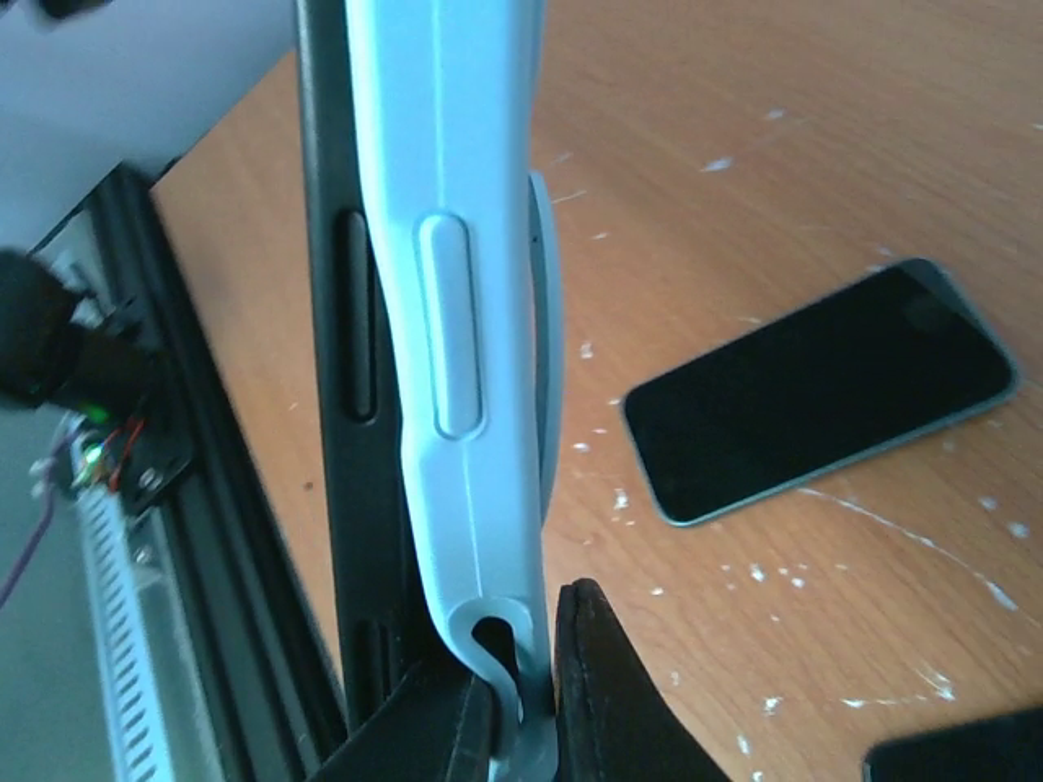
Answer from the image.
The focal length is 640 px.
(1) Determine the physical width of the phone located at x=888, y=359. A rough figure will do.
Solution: Maybe 0.07 m.
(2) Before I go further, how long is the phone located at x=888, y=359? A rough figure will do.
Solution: I'd guess 0.15 m.
